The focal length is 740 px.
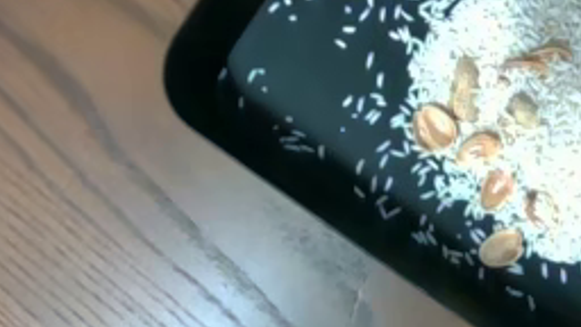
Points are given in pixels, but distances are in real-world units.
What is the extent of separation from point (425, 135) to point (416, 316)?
8.0 centimetres

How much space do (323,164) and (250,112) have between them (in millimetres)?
39

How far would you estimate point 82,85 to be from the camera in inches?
13.51

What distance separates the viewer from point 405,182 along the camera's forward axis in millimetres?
315

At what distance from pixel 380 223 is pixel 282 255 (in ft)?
0.152

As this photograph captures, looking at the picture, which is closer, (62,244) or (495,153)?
(495,153)

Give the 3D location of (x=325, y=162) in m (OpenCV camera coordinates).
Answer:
(0.016, -0.001, 0.322)

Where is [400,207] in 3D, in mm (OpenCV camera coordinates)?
(48, 19, 316)

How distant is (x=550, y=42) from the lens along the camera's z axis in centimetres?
30.0

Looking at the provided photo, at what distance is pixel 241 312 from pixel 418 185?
0.098 m

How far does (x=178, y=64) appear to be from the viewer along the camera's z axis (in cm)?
30.0

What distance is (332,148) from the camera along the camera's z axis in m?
0.321

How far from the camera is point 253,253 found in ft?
1.095

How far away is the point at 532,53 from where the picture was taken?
30.1cm

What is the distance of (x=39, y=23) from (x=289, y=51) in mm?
115

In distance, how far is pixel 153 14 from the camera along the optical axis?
1.100 feet

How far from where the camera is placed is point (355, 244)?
0.299 metres

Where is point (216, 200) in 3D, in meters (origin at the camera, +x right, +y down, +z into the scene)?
(-0.031, 0.016, 0.335)

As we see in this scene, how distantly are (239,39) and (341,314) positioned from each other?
129mm

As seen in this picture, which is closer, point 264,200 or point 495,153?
point 495,153
